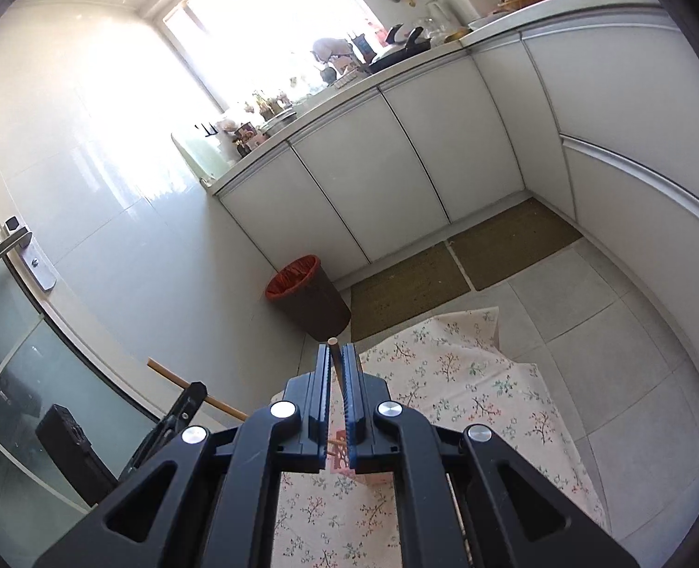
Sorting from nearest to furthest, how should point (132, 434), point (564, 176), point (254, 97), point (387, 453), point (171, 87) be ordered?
point (387, 453), point (132, 434), point (564, 176), point (171, 87), point (254, 97)

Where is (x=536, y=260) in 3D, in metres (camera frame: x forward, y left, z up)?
(0.862, -0.668, 0.083)

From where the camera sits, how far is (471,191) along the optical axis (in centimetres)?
108.7

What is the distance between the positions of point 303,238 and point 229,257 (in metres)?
0.333

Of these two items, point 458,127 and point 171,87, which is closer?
point 458,127

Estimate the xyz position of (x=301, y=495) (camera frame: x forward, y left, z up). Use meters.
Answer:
(0.424, 0.085, -0.397)

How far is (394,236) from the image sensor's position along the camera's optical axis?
122.3 cm

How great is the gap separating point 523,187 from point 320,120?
909 millimetres

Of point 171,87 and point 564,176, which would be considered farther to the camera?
point 171,87

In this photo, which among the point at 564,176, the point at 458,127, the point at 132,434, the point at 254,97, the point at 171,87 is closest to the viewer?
the point at 132,434

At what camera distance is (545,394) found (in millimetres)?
368

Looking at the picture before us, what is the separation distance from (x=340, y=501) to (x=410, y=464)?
18.27 inches

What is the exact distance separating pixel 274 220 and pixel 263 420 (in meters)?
1.185

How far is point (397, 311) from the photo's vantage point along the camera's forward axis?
3.593ft

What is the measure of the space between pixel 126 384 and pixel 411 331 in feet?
1.944

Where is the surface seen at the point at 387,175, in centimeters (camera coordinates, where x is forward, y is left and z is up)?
(106.0, -15.2, 42.2)

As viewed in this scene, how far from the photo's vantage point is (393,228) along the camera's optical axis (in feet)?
3.933

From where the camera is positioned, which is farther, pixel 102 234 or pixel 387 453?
pixel 102 234

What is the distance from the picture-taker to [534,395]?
1.166ft

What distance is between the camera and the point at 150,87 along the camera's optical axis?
33.93 inches

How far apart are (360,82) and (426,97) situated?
24.8 cm

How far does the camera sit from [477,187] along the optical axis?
3.531 feet

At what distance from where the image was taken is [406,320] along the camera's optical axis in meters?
1.033
